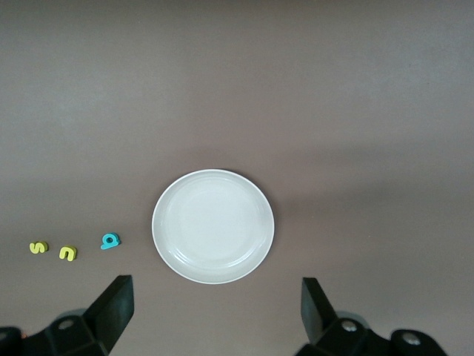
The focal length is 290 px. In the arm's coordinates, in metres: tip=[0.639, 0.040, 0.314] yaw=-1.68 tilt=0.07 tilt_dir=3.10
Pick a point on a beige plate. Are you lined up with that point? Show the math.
Beige plate: pixel (212, 226)
Where the gripper would land: (229, 181)
Error right in the image: about -0.030 m
Error up in the image: about -0.079 m
Image right, in the arm's axes = (cos(yaw), sin(yaw)) = (cos(-1.68), sin(-1.68)) = (-0.109, -0.994)
Image up, in the arm's axes = (-sin(yaw), cos(yaw)) = (0.994, -0.109)
Move = error right * image right + error up * image up = -0.030 * (-0.109, -0.994) + (-0.079) * (0.994, -0.109) = (-0.075, 0.038) m
Target = tip + move = (0.639, 0.040) + (-0.075, 0.038) = (0.564, 0.078) m
Distance to move = sqrt((-0.075)^2 + 0.038^2) = 0.084 m
Lined up (within 0.02 m)? 0.084 >= 0.02, so no
